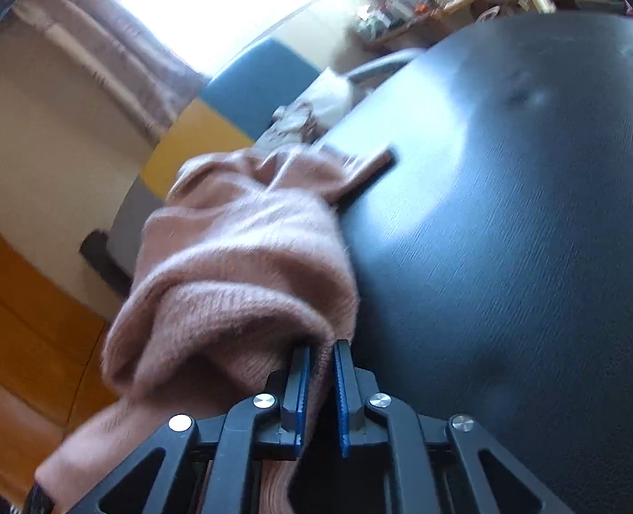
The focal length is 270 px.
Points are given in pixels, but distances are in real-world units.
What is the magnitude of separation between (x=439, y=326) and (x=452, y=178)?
0.12m

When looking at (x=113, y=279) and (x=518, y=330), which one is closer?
(x=518, y=330)

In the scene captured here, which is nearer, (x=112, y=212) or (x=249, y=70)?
(x=249, y=70)

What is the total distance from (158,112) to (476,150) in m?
1.18

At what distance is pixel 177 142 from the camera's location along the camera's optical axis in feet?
2.81

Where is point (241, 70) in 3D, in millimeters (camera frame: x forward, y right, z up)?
(817, -284, 707)

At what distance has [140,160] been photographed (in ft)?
3.31

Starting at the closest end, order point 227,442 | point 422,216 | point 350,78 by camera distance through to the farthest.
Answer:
point 227,442, point 422,216, point 350,78

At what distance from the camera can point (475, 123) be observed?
192 millimetres

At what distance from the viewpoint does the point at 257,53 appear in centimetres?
80.7

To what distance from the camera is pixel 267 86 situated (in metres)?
0.84

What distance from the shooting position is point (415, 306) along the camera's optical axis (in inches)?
5.83

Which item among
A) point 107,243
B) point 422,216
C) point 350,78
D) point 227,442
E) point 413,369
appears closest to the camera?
point 227,442

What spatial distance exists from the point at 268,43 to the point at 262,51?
4.6 cm

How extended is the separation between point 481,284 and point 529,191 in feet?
0.23

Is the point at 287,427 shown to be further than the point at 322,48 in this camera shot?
No

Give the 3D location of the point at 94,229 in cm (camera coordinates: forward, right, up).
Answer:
(102.0, -111.3, 15.8)

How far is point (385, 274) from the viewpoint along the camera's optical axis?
18.1 centimetres

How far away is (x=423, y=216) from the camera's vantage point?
0.18 meters

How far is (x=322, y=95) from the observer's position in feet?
2.52

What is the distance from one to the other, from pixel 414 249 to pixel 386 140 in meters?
0.18

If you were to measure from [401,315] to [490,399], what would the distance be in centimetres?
7.4

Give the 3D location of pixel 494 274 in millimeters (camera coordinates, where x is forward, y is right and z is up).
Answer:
(120, 94, -8)
